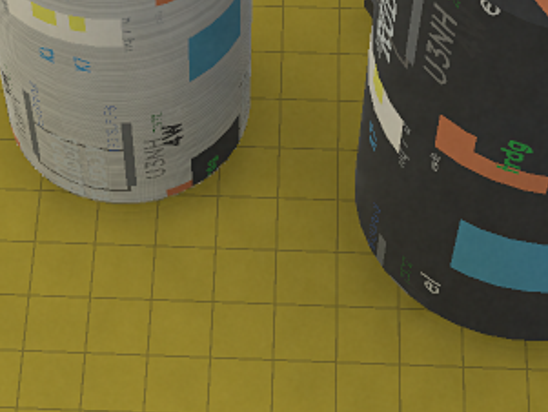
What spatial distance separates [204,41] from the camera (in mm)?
414

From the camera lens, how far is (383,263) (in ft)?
1.476

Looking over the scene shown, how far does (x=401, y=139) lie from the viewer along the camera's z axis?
401 millimetres

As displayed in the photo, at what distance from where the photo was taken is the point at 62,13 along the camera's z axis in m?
0.393

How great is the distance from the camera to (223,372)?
442 mm

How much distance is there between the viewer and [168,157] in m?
0.447
